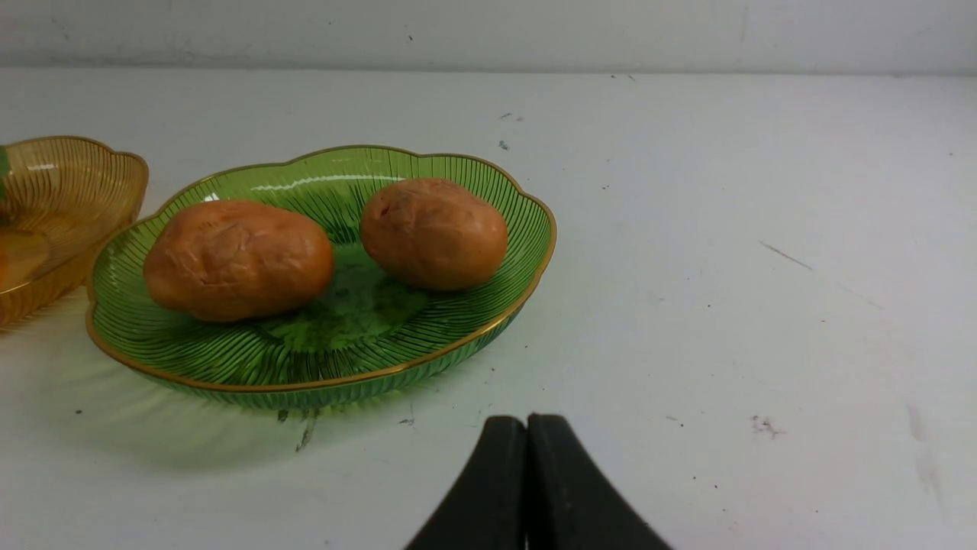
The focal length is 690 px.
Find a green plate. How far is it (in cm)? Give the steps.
Position in the image: (320, 367)
Edges: (87, 332), (556, 234)
Apparent size = sqrt((556 - 87)^2 + (332 - 234)^2) = 479 px
Real size ≈ 23.5 cm
Depth = focal length * real size / apparent size = 690 * 23.5 / 479 = 33.9 cm
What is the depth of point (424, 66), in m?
0.75
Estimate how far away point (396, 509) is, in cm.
28.7
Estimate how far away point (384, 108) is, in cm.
65.9
